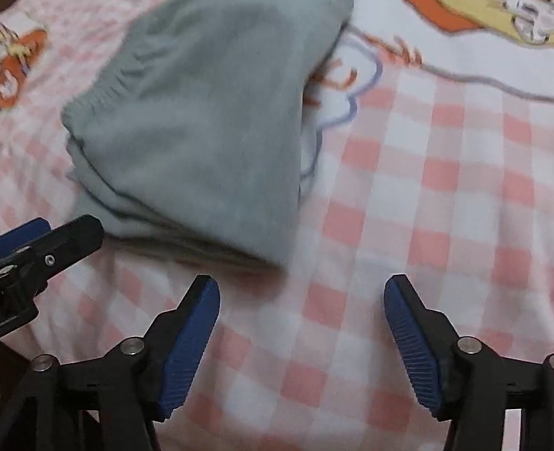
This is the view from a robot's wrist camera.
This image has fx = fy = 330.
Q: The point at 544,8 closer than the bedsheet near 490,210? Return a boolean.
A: false
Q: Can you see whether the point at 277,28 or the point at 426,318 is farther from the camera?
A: the point at 277,28
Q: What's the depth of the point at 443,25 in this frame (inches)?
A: 6.7 inches
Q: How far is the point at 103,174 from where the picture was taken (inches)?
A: 6.1 inches
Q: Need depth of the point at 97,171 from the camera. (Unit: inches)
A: 6.2 inches
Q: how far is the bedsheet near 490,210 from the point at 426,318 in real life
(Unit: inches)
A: 2.5 inches
